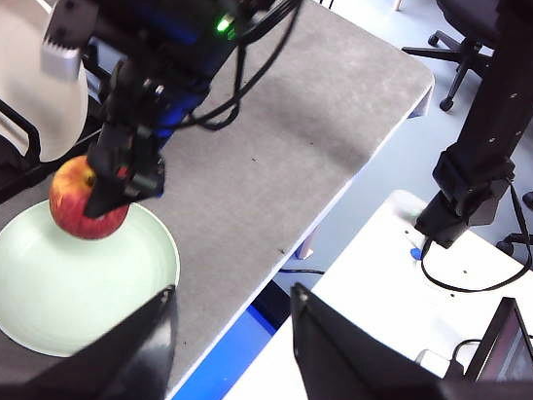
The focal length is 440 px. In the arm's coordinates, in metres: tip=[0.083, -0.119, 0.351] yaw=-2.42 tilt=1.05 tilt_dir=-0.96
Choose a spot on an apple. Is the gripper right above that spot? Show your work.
Apple: pixel (73, 205)
Going straight down, the gripper lands: below the picture
Offset right in the picture ≈ -0.107 m
Offset up in the picture ≈ 0.201 m
Picture right, in the arm's axes = (cos(yaw), sin(yaw)) = (cos(-2.42), sin(-2.42)) = (-0.751, -0.661)
Picture up, in the arm's axes = (-sin(yaw), cos(yaw)) = (0.661, -0.751)
Move = offset right × picture right + offset up × picture up = -0.107 × (-0.751, -0.661) + 0.201 × (0.661, -0.751) = (0.213, -0.080) m
Goal = tip + move = (0.083, -0.119) + (0.213, -0.080) = (0.296, -0.199) m
Distance to move = √(0.213² + (-0.080)²) = 0.228 m
Lined up (within 0.02 m)? 0.228 ≥ 0.02, so no
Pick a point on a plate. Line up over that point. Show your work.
Plate: pixel (77, 288)
Going straight down, the gripper lands: below the picture
Offset right in the picture ≈ -0.111 m
Offset up in the picture ≈ 0.186 m
Picture right, in the arm's axes = (cos(yaw), sin(yaw)) = (cos(-2.42), sin(-2.42)) = (-0.751, -0.661)
Picture up, in the arm's axes = (-sin(yaw), cos(yaw)) = (0.661, -0.751)
Move = offset right × picture right + offset up × picture up = -0.111 × (-0.751, -0.661) + 0.186 × (0.661, -0.751) = (0.206, -0.066) m
Goal = tip + move = (0.083, -0.119) + (0.206, -0.066) = (0.289, -0.185) m
Distance to move = √(0.206² + (-0.066)²) = 0.216 m
Lined up to begin with (within 0.02 m)? 0.216 ≥ 0.02, so no
